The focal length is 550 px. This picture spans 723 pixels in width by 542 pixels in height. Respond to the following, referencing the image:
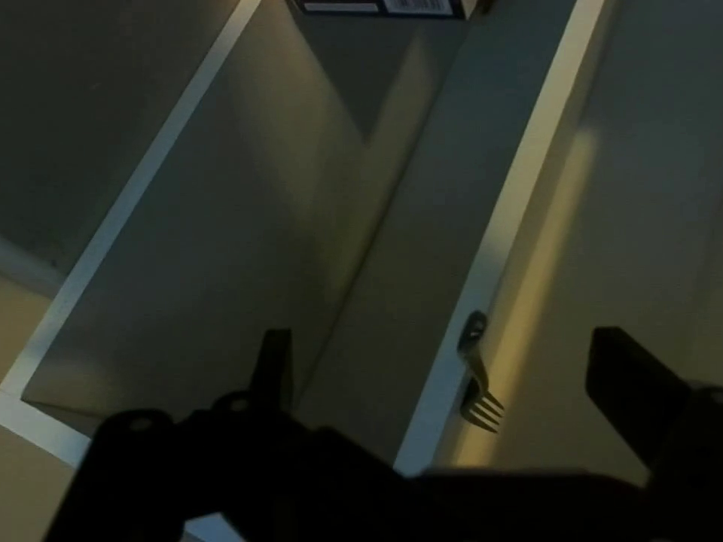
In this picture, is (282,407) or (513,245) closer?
(282,407)

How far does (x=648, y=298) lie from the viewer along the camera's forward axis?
604 millimetres

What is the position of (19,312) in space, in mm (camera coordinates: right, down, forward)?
(-473, 58, 745)

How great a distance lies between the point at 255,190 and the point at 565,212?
0.418 meters

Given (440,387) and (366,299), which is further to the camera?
(366,299)

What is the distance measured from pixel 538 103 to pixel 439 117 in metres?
0.482

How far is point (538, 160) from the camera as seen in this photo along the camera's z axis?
0.845 feet

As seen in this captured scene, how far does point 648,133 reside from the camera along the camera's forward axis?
0.681 m

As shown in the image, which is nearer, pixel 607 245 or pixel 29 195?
pixel 29 195

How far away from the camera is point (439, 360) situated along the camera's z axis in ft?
0.757

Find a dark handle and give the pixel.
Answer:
[474, 328]

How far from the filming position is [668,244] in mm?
623

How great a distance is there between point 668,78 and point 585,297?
31.5cm

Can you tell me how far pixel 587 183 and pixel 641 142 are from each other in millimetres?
83

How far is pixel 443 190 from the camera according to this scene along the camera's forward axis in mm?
692

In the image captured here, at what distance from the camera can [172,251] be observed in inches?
12.69

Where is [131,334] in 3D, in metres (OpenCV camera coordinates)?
(-0.131, 0.036, 0.310)

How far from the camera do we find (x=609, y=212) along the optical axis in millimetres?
650
